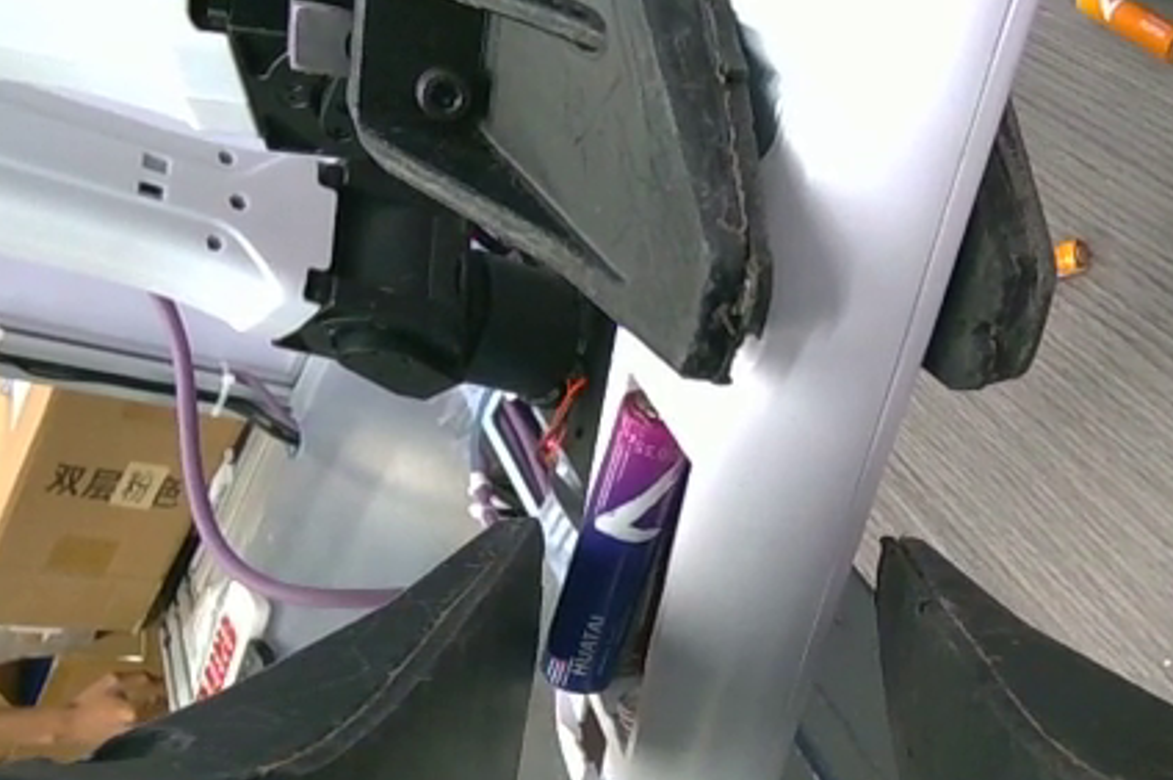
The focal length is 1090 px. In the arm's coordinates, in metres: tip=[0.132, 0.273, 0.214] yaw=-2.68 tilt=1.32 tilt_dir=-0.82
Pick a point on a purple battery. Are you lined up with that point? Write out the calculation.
Purple battery: pixel (640, 488)
Going straight down, the gripper lands at: (705, 547)
Gap right in the picture ≈ 0.011 m (as if seen from straight overhead; perspective puts the point's pixel left of the landing spot)
Gap up in the picture ≈ 0.002 m
Picture right, in the arm's axes = (cos(yaw), sin(yaw)) = (cos(-2.68), sin(-2.68)) = (-0.895, -0.445)
Picture up, in the arm's axes = (-sin(yaw), cos(yaw)) = (0.445, -0.895)
Move = gap right × picture right + gap up × picture up = 0.011 × (-0.895, -0.445) + 0.002 × (0.445, -0.895) = (-0.009, -0.007) m
Target = tip + move = (0.132, 0.273) + (-0.009, -0.007) = (0.123, 0.266) m
Distance to move = √((-0.009)² + (-0.007)²) = 0.011 m
Lined up (within 0.02 m)? 0.011 < 0.02, so yes
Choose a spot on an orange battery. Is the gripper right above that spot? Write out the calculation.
Orange battery: pixel (1138, 23)
Going straight down, the gripper lands at: (705, 547)
Gap right in the picture ≈ -0.009 m (as if seen from straight overhead; perspective puts the point's pixel right of the landing spot)
Gap up in the picture ≈ 0.188 m
Picture right, in the arm's axes = (cos(yaw), sin(yaw)) = (cos(-2.68), sin(-2.68)) = (-0.895, -0.445)
Picture up, in the arm's axes = (-sin(yaw), cos(yaw)) = (0.445, -0.895)
Move = gap right × picture right + gap up × picture up = -0.009 × (-0.895, -0.445) + 0.188 × (0.445, -0.895) = (0.092, -0.164) m
Target = tip + move = (0.132, 0.273) + (0.092, -0.164) = (0.224, 0.109) m
Distance to move = √(0.092² + (-0.164)²) = 0.188 m
Lined up (within 0.02 m)? 0.188 ≥ 0.02, so no
